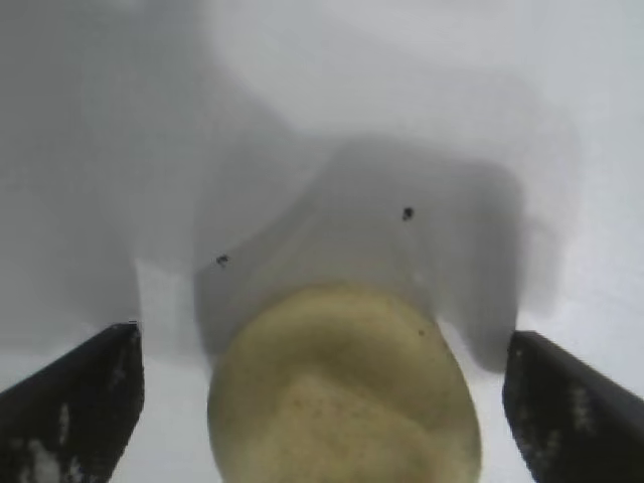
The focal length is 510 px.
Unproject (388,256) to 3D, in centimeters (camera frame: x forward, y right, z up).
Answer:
(11.9, 1.5, -0.6)

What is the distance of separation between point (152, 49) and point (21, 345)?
8.0 cm

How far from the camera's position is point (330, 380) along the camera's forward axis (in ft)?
0.315

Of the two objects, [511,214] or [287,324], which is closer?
[287,324]

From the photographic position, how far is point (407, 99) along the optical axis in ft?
0.370

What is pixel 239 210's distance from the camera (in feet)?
0.391

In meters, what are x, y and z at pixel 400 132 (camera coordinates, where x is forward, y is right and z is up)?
(0.114, 0.017, 0.022)

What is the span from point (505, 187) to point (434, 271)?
0.081 ft

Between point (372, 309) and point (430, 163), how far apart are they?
0.038 meters

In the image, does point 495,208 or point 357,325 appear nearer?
point 357,325

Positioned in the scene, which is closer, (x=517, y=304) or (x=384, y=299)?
(x=384, y=299)

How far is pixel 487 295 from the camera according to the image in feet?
0.401

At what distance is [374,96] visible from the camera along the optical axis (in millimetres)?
113

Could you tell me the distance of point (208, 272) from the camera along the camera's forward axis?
0.123 metres

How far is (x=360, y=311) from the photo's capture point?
0.096 meters

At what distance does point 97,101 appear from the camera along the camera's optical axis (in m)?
0.117

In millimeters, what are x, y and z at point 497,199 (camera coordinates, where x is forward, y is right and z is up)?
(117, 39, 7)

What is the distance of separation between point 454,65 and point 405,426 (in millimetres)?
74

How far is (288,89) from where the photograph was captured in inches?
4.48

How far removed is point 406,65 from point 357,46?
0.011 meters

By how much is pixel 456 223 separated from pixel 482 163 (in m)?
0.015
